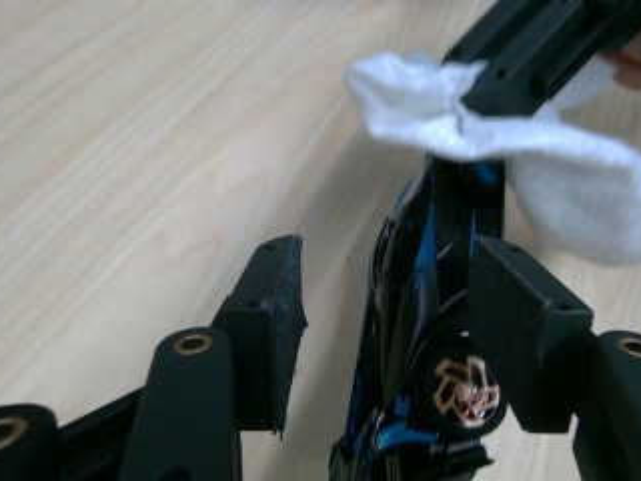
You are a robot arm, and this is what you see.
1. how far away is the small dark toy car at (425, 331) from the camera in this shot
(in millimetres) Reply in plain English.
Looking through the camera, the small dark toy car at (425, 331) is about 102 mm away.
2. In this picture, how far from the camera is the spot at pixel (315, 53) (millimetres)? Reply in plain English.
From where the picture was taken, the spot at pixel (315, 53) is about 257 mm away.
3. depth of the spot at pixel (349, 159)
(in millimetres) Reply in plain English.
From the viewpoint of this photo, the spot at pixel (349, 159) is 219 mm away.
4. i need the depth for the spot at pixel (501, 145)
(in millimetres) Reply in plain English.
Seen from the camera, the spot at pixel (501, 145) lies at a depth of 110 mm.
